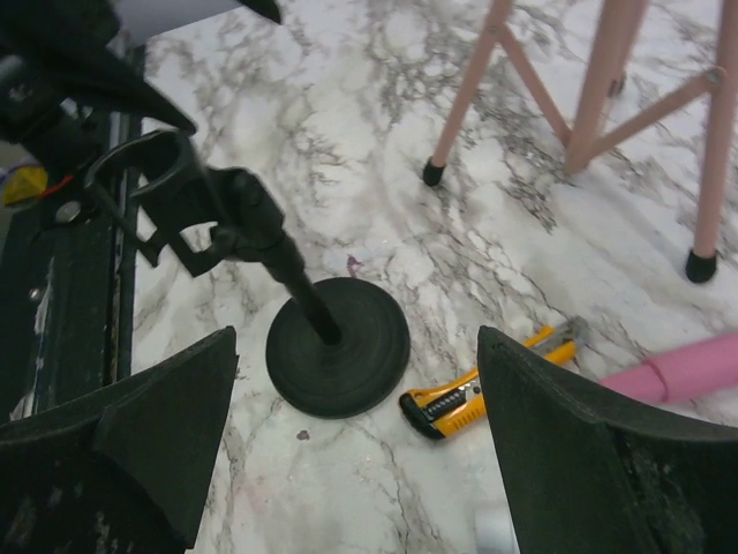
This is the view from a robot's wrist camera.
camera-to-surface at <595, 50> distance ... 0.30 meters
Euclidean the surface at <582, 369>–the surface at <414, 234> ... 0.17 meters
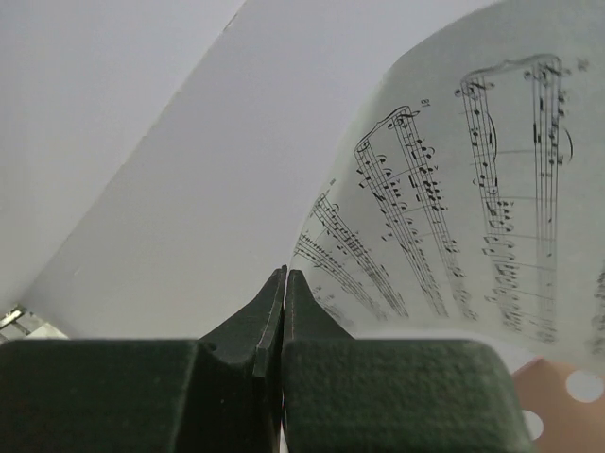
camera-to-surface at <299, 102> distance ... 0.46 meters
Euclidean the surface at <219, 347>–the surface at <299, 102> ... 0.43 meters
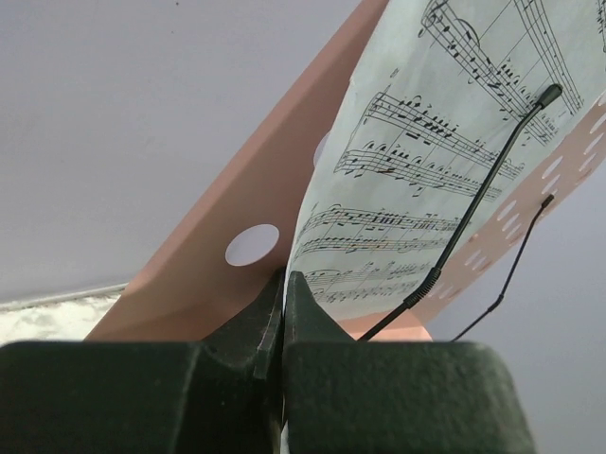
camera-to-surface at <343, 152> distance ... 0.11 meters
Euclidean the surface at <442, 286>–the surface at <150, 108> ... 0.39 meters
